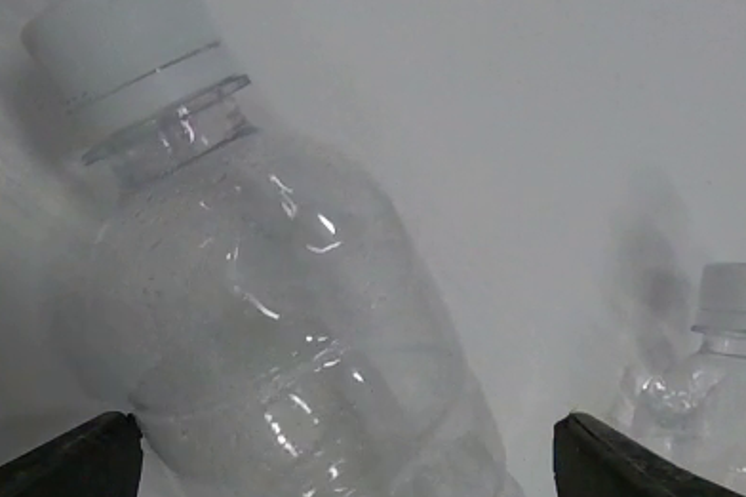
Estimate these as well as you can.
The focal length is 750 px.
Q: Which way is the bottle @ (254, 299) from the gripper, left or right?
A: left
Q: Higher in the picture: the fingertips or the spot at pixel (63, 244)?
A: the spot at pixel (63, 244)
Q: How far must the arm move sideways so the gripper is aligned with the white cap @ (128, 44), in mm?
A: left 41
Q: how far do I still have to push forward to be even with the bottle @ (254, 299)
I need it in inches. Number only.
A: 1
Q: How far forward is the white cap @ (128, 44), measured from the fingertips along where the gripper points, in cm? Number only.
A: 5
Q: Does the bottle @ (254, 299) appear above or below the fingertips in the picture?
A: above
